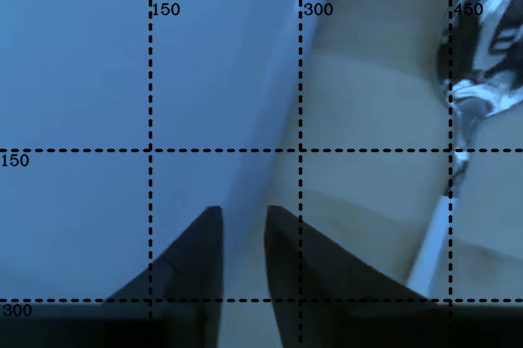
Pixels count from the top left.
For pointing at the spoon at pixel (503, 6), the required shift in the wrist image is up.
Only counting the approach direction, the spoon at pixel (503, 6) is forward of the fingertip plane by 2.7 centimeters.
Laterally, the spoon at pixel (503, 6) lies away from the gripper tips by 7.4 centimeters to the right.
